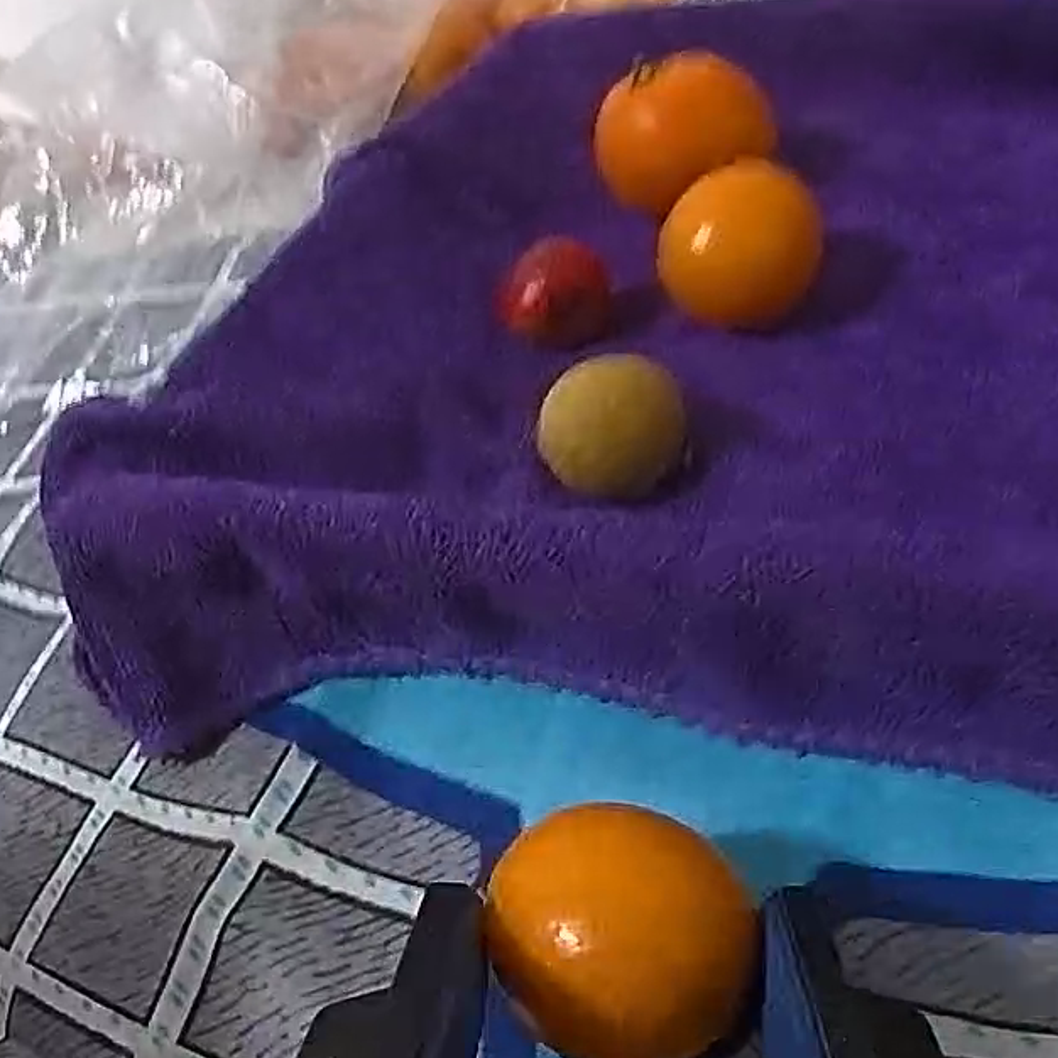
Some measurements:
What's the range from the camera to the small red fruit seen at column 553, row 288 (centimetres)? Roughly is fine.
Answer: 20 cm.
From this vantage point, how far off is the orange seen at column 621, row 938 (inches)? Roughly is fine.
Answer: 4 in.
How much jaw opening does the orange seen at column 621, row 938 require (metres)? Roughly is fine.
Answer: 0.03 m.
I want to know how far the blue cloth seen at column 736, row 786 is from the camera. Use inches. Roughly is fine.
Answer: 6 in.
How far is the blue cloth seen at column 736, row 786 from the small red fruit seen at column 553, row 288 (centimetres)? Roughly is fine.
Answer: 11 cm.
